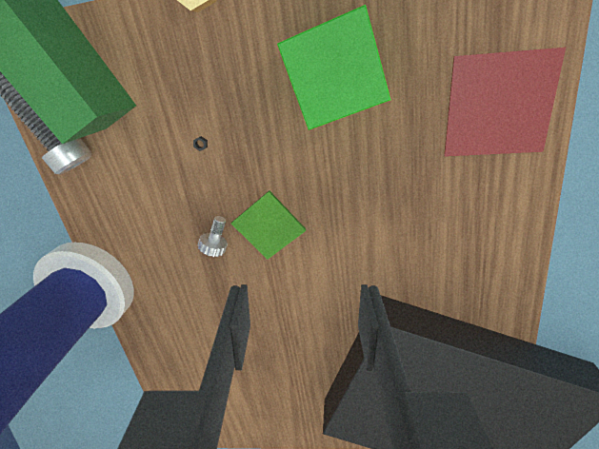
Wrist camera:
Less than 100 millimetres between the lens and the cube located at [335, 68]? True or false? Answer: false
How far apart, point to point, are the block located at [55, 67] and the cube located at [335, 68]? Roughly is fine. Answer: approx. 171 millimetres
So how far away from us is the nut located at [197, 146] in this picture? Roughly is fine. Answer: approx. 282 millimetres
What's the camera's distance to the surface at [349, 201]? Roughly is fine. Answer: approx. 291 millimetres
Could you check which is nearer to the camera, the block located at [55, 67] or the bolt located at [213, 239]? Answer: the block
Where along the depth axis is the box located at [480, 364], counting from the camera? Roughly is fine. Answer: approx. 298 millimetres
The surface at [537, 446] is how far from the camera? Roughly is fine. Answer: approx. 333 millimetres
